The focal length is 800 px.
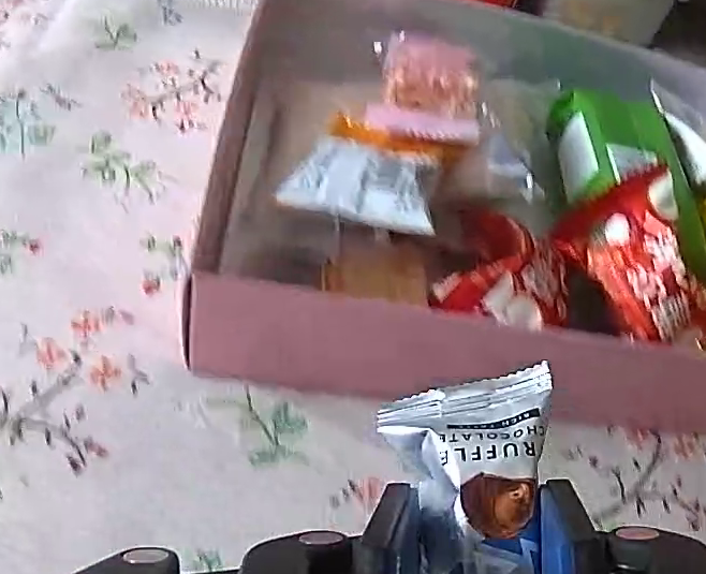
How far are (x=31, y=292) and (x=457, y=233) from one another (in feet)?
0.478

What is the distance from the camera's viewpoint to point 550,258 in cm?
26.3

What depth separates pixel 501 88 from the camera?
0.333 metres

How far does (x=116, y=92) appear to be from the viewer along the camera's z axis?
0.328m

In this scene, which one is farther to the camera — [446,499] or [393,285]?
[393,285]

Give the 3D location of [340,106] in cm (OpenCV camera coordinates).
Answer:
(-0.6, -7.1, 31.3)

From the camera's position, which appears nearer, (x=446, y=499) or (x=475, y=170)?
(x=446, y=499)

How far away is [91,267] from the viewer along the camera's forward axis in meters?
0.266

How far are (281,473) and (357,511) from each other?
0.025 m

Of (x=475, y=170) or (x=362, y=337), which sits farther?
(x=475, y=170)

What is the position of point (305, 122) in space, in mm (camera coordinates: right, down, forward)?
(-19, -62, 302)

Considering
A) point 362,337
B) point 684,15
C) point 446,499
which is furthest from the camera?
point 684,15

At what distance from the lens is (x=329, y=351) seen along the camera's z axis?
233 millimetres

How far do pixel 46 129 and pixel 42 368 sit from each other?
4.56 inches

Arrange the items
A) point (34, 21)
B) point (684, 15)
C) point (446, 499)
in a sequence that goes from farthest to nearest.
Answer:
1. point (684, 15)
2. point (34, 21)
3. point (446, 499)

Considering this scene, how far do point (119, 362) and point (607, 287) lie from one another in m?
0.163

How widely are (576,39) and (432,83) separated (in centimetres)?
12.2

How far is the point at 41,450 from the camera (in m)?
0.219

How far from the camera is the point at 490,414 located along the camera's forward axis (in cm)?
15.0

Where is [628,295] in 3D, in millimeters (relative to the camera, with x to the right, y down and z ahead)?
(92, 3, 259)

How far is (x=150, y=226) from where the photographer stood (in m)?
0.283

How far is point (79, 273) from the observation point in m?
0.263

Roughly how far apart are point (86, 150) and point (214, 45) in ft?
0.309
